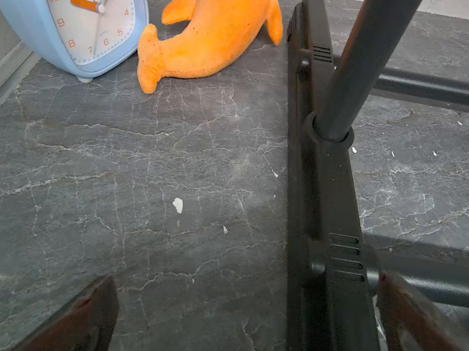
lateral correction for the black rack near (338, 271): Right
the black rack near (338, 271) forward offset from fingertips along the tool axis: 2.2 cm
